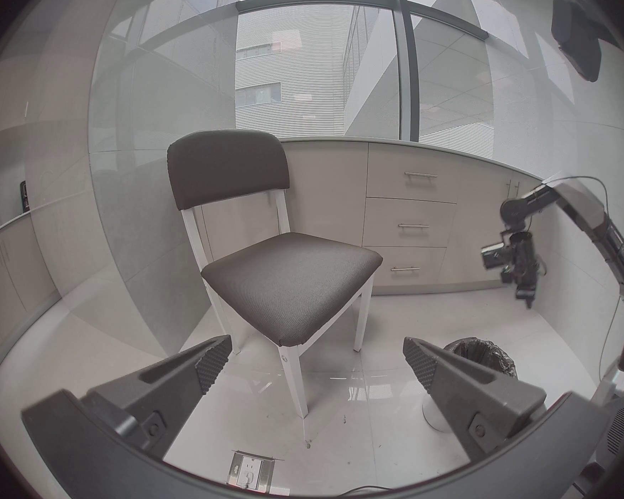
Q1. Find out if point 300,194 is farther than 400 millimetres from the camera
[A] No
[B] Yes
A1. B

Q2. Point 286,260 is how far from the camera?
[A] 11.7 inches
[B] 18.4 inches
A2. B

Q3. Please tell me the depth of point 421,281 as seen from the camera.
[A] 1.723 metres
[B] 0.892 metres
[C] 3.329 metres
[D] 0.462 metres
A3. B

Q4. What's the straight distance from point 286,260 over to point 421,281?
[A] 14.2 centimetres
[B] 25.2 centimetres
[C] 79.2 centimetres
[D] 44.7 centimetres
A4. C

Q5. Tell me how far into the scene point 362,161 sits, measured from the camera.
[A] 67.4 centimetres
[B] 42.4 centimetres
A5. A

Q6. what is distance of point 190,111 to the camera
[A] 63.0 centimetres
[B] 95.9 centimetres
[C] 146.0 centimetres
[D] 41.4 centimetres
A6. A

